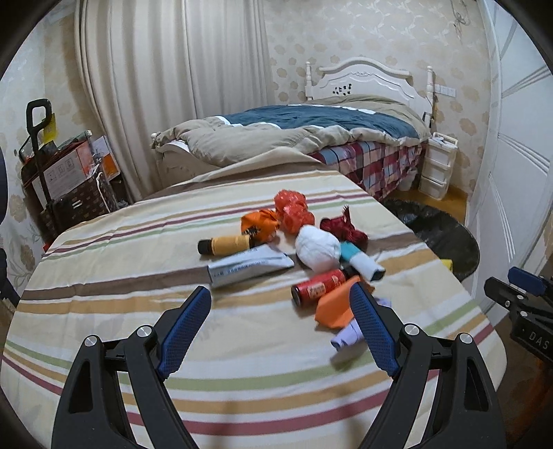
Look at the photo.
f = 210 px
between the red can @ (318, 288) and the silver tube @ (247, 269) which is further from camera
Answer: silver tube
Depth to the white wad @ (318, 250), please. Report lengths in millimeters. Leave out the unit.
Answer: 219
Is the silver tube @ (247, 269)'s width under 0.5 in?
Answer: No.
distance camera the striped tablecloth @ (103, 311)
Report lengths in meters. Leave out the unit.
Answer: 0.186
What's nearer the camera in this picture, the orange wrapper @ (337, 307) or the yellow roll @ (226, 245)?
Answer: orange wrapper
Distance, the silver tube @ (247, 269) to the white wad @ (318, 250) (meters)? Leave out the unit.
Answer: 0.077
